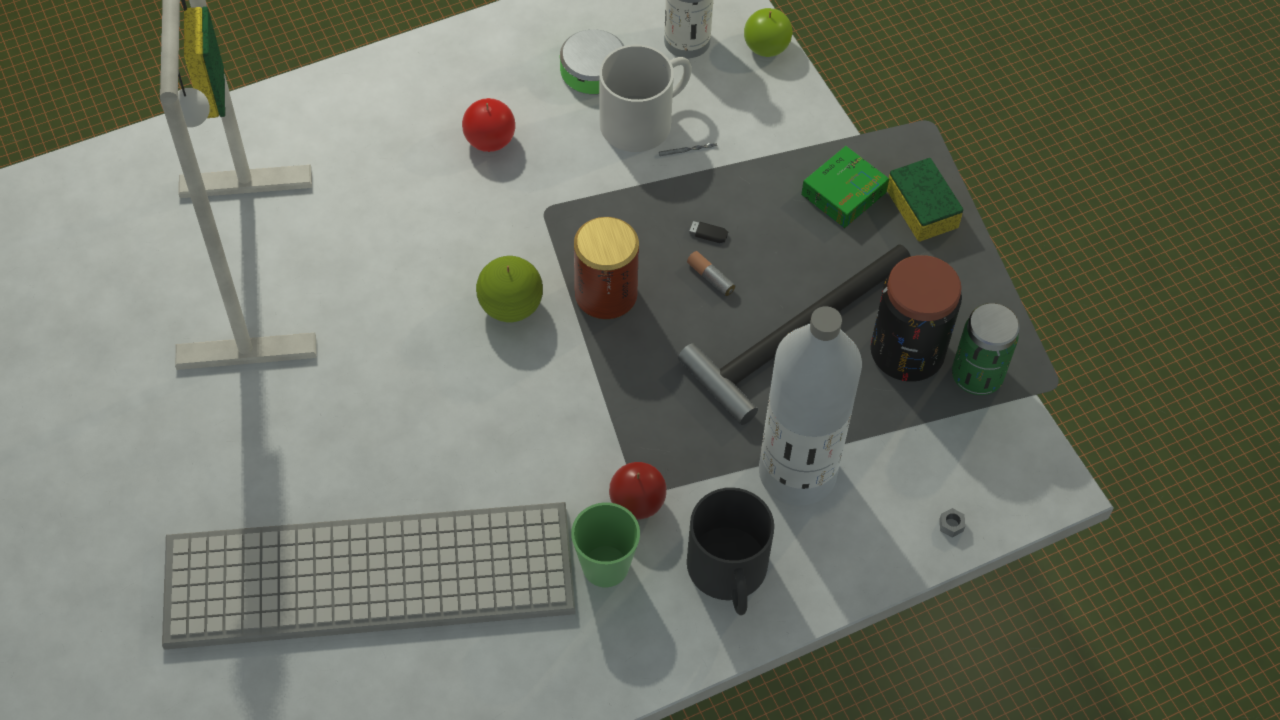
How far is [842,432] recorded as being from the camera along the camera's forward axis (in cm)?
195.8

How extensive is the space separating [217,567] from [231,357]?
0.874ft

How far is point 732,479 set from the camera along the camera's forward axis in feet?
6.84

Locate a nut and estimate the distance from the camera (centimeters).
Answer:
[949, 528], 204.1 centimeters

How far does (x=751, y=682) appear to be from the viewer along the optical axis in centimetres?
287.6

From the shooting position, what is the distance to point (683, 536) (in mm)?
2045

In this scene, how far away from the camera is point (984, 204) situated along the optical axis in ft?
11.04

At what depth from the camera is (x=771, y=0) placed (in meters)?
3.62

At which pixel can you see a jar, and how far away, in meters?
(916,318), 2.044 meters

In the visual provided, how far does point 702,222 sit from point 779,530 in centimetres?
41.7

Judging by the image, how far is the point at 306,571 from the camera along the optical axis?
199.7 centimetres

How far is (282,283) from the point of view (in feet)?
7.25

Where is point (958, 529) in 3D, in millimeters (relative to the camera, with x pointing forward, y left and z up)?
(2041, -348, -185)

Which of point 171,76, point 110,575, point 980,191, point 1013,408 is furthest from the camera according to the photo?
point 980,191

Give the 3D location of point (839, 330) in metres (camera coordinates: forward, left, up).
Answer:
(1.830, -0.196, 0.029)

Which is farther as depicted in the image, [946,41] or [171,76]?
[946,41]

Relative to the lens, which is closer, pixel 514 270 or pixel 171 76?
pixel 171 76

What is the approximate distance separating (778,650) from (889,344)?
37.4 centimetres

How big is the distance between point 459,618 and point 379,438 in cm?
24.7
